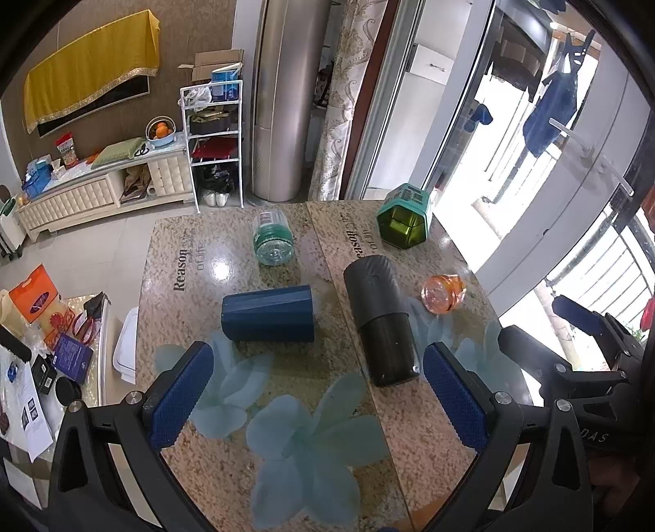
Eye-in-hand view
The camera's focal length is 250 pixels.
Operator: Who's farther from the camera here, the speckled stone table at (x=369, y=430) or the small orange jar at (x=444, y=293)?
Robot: The small orange jar is further.
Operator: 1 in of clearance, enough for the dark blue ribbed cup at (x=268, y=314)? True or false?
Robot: false
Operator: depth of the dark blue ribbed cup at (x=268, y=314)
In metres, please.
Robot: It's 0.297 m away.
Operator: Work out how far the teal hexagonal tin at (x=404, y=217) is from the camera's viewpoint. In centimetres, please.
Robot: Roughly 43.3 cm from the viewpoint.
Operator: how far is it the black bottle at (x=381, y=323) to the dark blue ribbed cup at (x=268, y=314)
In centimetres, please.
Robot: 14.1 cm
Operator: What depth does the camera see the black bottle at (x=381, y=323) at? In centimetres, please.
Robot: 30.8 cm from the camera.
